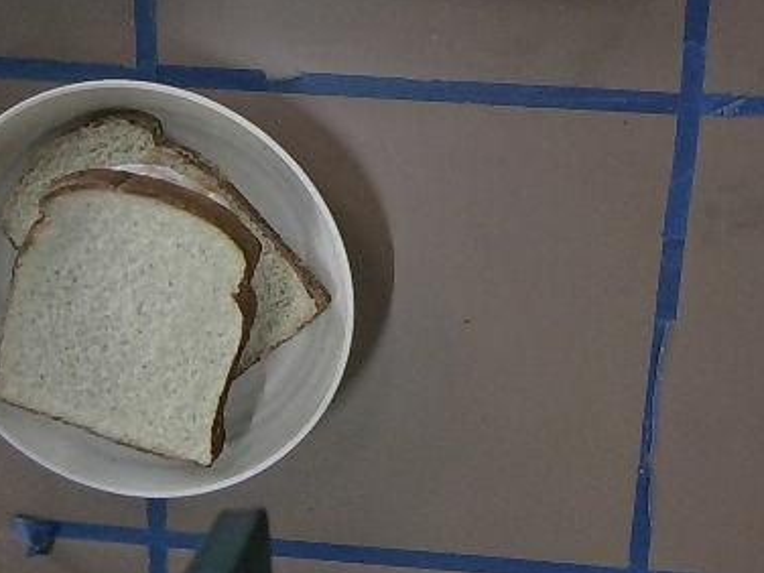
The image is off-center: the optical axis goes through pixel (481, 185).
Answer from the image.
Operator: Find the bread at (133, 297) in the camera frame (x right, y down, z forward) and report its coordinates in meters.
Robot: (-0.154, 0.050, 0.418)
